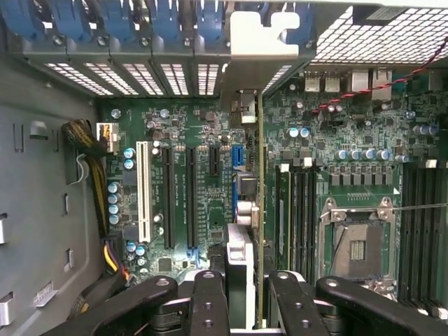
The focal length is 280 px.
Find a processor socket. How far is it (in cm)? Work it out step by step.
Pixel: (358, 241)
Endpoints: (318, 239), (395, 239)
Size in the image = 395 - 318 = 77 px
Physical size ≈ 7.6 cm
Depth = focal length · physical size / size in the image = 280 · 7.6 / 77 = 27.6 cm
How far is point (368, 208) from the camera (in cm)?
25.4
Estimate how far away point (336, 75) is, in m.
0.232
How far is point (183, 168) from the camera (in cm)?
24.4
